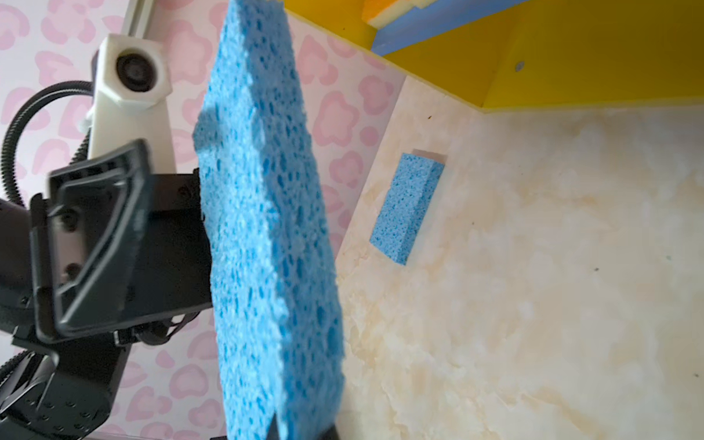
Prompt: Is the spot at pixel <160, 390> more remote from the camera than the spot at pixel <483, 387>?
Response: yep

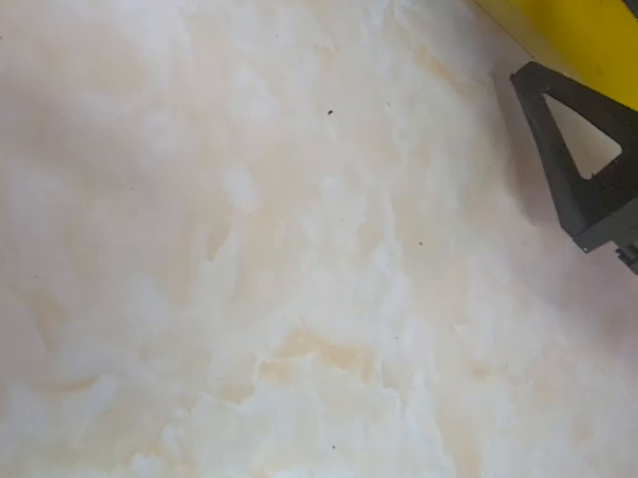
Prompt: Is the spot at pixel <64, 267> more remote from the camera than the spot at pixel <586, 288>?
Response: nope

